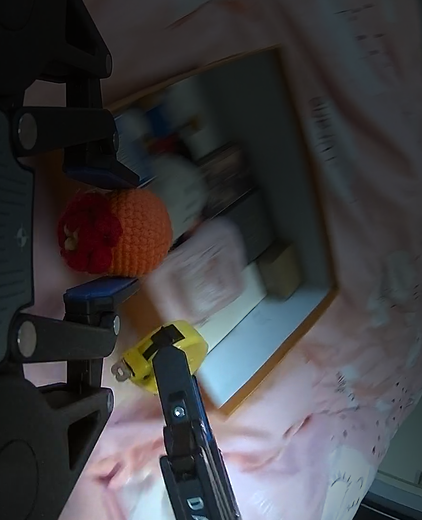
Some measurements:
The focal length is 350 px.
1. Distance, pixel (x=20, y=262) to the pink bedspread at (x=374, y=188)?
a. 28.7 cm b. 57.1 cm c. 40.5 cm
b
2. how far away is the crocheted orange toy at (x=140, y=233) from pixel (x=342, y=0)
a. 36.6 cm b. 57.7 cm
b
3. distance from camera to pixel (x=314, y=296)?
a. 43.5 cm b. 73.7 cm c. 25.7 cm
a
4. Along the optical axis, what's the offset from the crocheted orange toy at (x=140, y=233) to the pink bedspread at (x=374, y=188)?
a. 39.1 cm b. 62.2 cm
a
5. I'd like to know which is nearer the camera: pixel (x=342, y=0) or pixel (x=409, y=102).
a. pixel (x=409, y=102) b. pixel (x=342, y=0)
b
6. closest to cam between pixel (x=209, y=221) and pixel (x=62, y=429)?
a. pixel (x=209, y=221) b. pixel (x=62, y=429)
b
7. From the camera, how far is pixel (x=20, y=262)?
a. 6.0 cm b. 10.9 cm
a
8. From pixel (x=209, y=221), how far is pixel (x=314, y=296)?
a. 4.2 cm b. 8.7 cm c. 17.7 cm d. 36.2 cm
c
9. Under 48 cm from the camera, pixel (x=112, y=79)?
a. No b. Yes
b
